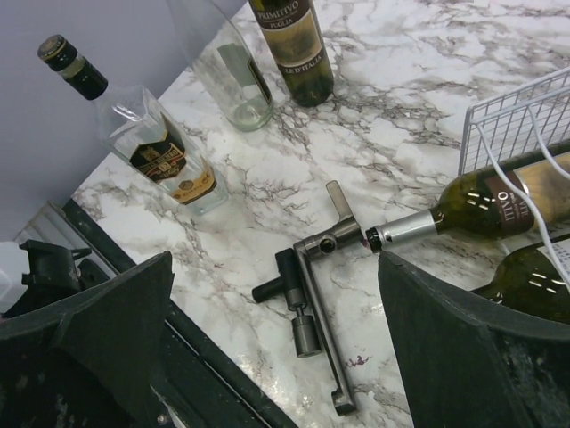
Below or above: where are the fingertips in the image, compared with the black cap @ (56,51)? Below.
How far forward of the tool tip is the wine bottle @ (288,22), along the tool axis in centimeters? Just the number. 36.7
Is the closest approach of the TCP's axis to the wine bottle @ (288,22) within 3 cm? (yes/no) No.
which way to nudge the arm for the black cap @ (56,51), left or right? left
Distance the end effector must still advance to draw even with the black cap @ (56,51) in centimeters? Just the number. 22.6
